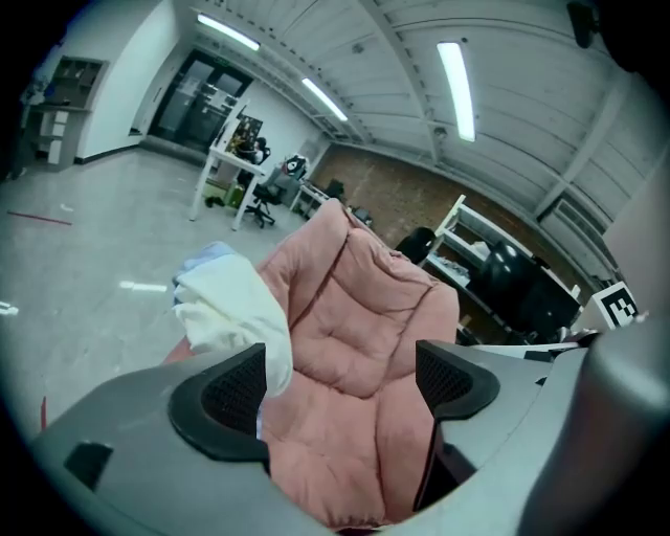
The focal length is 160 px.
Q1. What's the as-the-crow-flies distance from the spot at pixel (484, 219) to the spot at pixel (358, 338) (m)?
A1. 2.39 metres

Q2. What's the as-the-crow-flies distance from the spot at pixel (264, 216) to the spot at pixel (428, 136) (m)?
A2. 3.01 metres

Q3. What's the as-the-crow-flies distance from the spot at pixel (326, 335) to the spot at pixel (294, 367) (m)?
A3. 0.14 metres

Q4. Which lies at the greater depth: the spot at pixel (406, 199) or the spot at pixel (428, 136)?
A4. the spot at pixel (406, 199)

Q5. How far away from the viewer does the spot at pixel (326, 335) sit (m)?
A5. 0.49 metres

